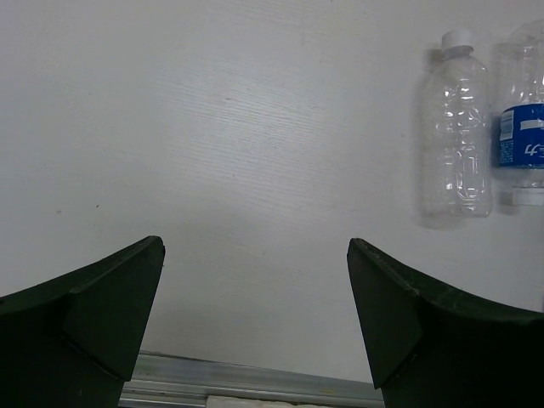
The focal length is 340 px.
> Reading the picture as a north-up map, is the white cap located at (460, 37) further south than the bottle located at (456, 170)?
No.
> Measured horizontally, which side edge of the photo is a shorter distance from the white cap located at (460, 37): right or left?
Right.
> From the camera's view, which side of the gripper, left or right, is the same side the bottle located at (456, 170) is on?
Right.
> Which way, left or right, should a helper shove the white cap located at (460, 37), as seen by the camera, so the gap between it and the gripper grows?
Right.
